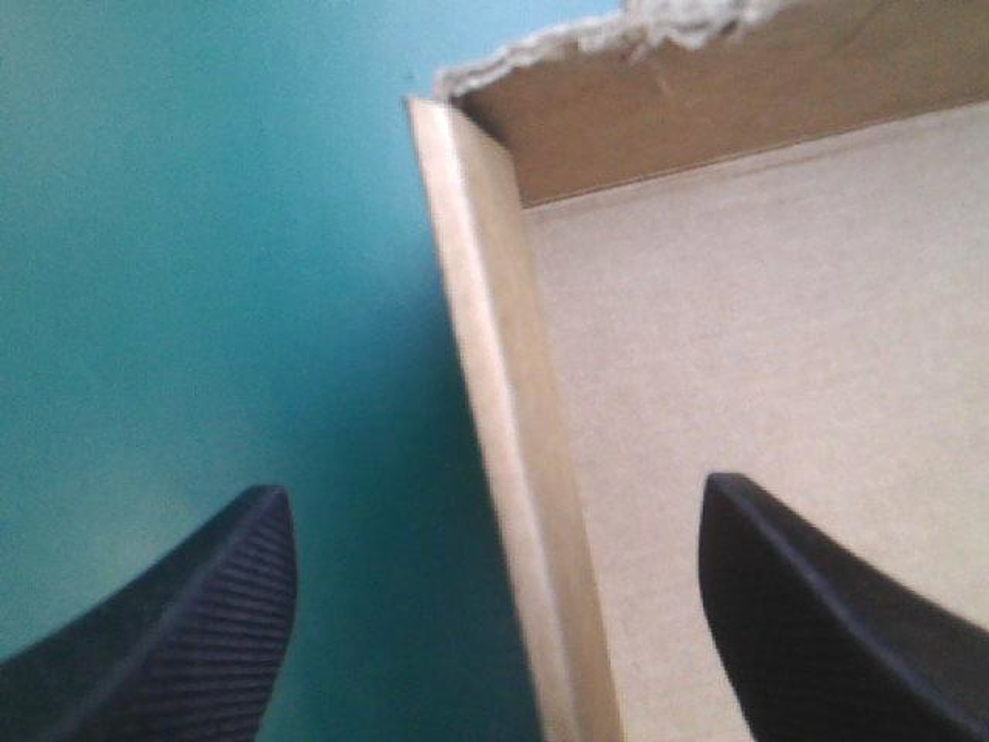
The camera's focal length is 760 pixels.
<question>State the lateral offset of the box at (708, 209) with respect to the gripper tips.</question>
<answer>right: 52 mm</answer>
<question>What is the vertical displacement of the box from the gripper axis in the gripper frame?</question>
<answer>up: 34 mm</answer>
<question>Determine if the end effector, advanced 200 mm along its pointing direction, would still be short of the box. (Y/N)</question>
<answer>N</answer>
